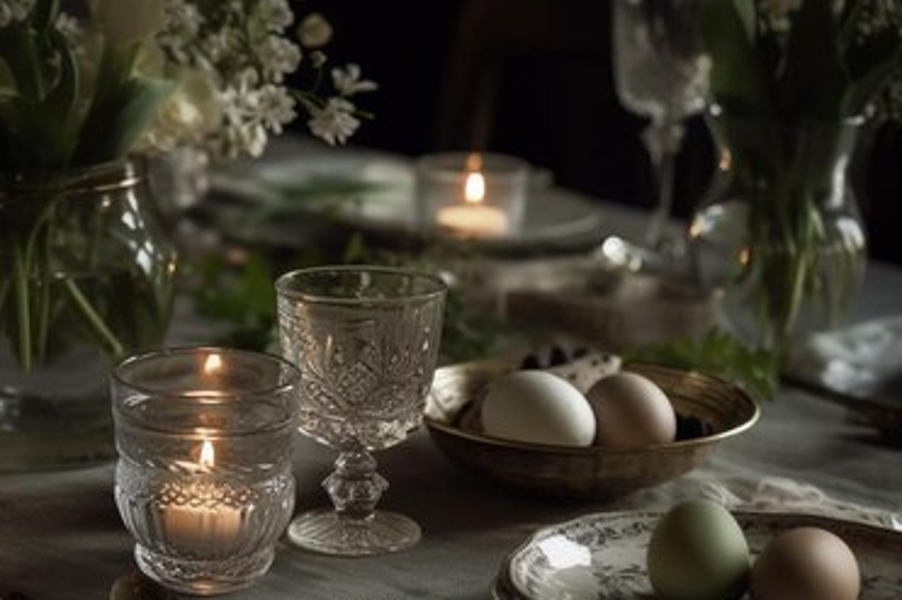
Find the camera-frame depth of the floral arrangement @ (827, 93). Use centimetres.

About 170.2 cm

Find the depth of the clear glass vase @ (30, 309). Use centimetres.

About 155.9 cm

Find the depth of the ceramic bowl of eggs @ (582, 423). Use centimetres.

About 147.1 cm

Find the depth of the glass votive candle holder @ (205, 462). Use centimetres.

About 134.5 cm

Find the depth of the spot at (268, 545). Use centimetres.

About 137.7 cm

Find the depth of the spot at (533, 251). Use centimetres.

About 199.2 cm

